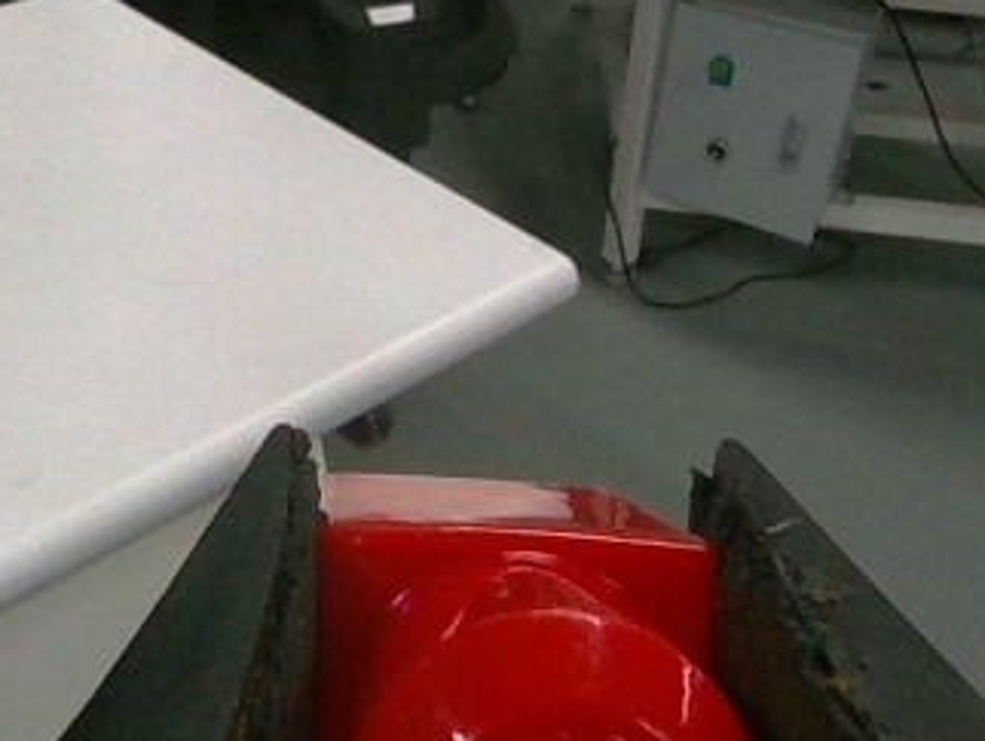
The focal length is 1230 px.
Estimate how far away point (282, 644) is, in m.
0.083
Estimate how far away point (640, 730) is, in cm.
7.1
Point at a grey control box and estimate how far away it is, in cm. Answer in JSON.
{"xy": [760, 105], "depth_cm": 169.8}
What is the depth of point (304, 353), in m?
0.547
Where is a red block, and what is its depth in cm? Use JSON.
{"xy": [521, 721], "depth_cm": 7.1}
